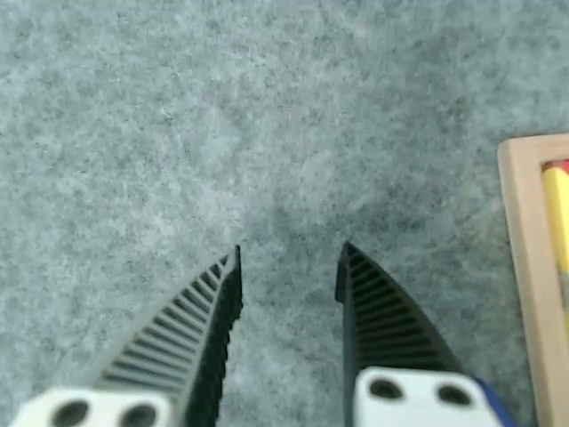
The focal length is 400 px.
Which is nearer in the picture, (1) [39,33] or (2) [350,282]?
(2) [350,282]

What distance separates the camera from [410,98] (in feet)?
0.521

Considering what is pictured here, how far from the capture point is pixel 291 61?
0.530 ft

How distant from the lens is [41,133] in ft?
0.528

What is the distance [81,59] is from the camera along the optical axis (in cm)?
16.4

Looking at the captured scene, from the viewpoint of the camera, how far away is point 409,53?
16.1 cm

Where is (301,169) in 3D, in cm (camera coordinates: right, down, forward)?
(0.7, -1.8, 15.6)

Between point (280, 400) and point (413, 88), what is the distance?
0.130 meters

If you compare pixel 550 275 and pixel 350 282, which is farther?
pixel 550 275

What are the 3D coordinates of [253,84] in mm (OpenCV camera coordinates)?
(-12, -52, 161)

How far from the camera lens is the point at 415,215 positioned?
0.153 meters

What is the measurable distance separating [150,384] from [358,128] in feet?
0.385

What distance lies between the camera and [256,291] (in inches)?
6.02

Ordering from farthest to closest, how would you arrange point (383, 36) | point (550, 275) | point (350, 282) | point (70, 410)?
1. point (383, 36)
2. point (550, 275)
3. point (350, 282)
4. point (70, 410)

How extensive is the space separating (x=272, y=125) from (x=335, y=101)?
2.7 cm

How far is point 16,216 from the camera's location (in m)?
0.158

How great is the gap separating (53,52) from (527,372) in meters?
0.222

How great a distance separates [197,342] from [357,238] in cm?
8.2

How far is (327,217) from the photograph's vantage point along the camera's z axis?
15.5cm

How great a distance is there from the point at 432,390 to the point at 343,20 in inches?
5.62

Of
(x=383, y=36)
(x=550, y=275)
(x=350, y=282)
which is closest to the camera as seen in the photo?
(x=350, y=282)

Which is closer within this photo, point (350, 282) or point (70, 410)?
point (70, 410)

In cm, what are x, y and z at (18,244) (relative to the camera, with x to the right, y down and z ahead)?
(-10.3, 1.1, 15.7)
